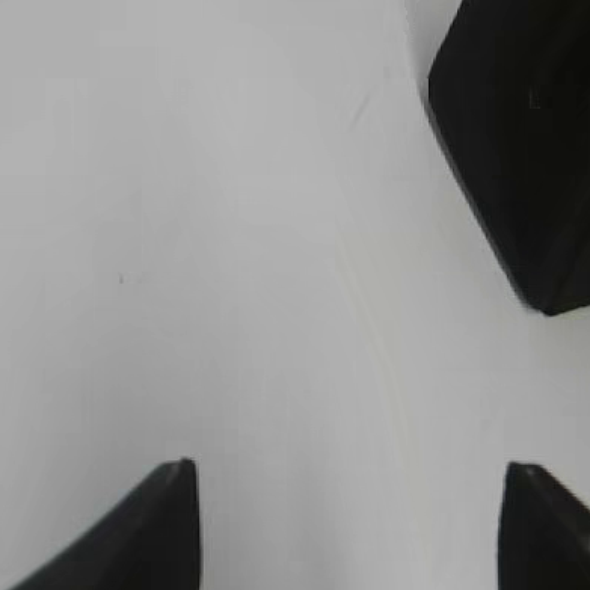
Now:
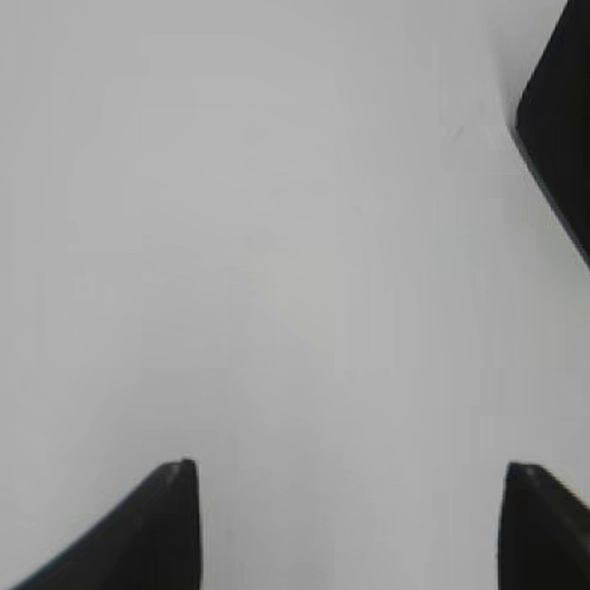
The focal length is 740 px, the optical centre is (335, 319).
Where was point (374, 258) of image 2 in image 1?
[266, 292]
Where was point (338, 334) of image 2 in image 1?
[226, 399]
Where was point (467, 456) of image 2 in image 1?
[376, 545]
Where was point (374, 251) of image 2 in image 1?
[266, 282]
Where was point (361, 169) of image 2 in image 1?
[246, 168]
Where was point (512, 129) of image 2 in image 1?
[425, 97]
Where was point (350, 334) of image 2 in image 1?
[240, 398]
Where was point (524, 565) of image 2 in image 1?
on the gripper
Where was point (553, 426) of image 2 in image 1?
[471, 497]
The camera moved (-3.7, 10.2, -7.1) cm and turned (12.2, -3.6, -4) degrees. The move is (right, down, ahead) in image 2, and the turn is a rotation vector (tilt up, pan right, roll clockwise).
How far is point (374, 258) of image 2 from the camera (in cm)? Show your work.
Same point in image 1: (266, 292)
Lens distortion: small
With the camera's turn undone = (266, 292) rotated by (-12.2, 3.6, 4) degrees = (309, 447)
Parallax in y = 447 - 258 = 189 px
Pixels from centre = 447 - 319 = 128 px
Depth = (focal length × move down - pixels from centre × move ahead) / parallax = (740 × 10.2 - 128 × (-7.1)) / 189 = (7548 - (-908.8)) / 189 = 8456.8 / 189 = 44.7 cm
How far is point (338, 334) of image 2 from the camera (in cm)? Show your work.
Same point in image 1: (226, 399)
Lens distortion: small
With the camera's turn undone = (226, 399) rotated by (-12.2, 3.6, 4) degrees = (258, 557)
Parallax in y = 557 - 334 = 223 px
Pixels from centre = 557 - 319 = 238 px
Depth = (focal length × move down - pixels from centre × move ahead) / parallax = (740 × 10.2 - 238 × (-7.1)) / 223 = (7548 - (-1689.8)) / 223 = 9237.8 / 223 = 41.4 cm
